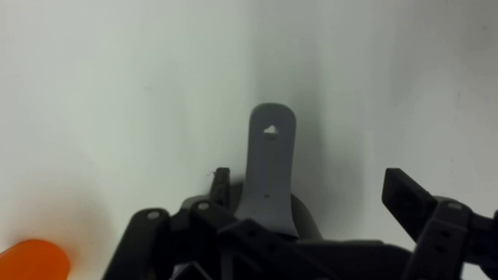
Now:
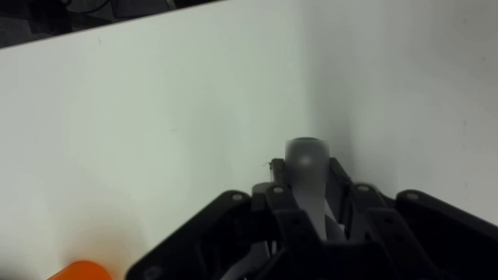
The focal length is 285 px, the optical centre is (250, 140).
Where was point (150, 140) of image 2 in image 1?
[118, 104]
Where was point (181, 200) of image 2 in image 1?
[152, 174]
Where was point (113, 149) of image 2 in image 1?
[73, 111]
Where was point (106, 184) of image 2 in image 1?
[64, 152]
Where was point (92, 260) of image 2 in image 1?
[45, 239]
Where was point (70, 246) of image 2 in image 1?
[18, 223]
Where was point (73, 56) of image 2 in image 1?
out of view
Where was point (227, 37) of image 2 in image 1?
out of view
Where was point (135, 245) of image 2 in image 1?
[96, 223]
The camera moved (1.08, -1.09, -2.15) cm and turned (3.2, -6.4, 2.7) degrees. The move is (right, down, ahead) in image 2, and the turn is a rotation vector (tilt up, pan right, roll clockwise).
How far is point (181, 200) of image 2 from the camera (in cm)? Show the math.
Match in image 1: (152, 174)
Lens distortion: small
Without the rotation = (152, 174) rotated by (-3.2, 6.4, -2.7) degrees = (188, 193)
Shift in x = 188 - 181 = 7 px, too small to triangulate
Depth: about 25.9 cm
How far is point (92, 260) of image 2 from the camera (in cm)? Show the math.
Match in image 1: (45, 239)
Lens distortion: small
Without the rotation = (45, 239) rotated by (-3.2, 6.4, -2.7) degrees = (91, 258)
Shift in y = 258 - 260 = -2 px, too small to triangulate
Depth: about 28.2 cm
